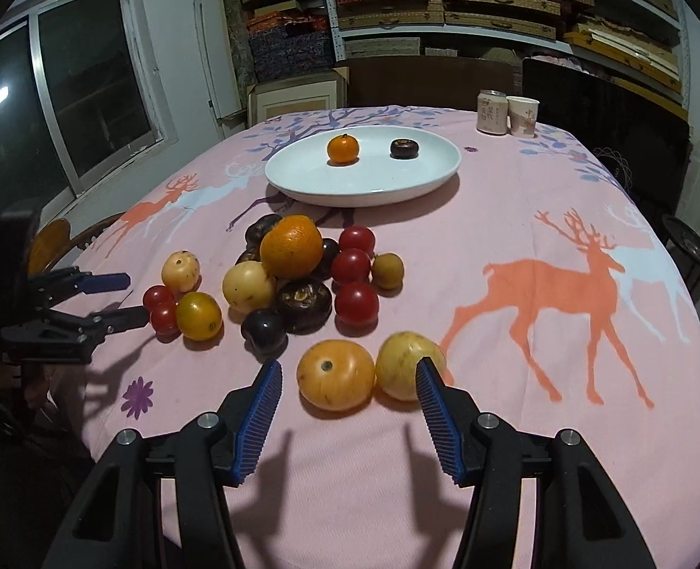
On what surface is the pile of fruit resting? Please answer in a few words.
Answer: A pink patterned tablecloth
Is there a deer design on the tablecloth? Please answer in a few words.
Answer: Yes, there is.
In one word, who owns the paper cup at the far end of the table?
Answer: Unknown
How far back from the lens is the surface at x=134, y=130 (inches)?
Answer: Around 41.7 inches
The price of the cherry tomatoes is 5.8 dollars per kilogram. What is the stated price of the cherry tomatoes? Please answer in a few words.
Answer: 5.8 dollars per kilogram
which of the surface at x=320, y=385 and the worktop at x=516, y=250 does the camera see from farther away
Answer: The worktop at x=516, y=250
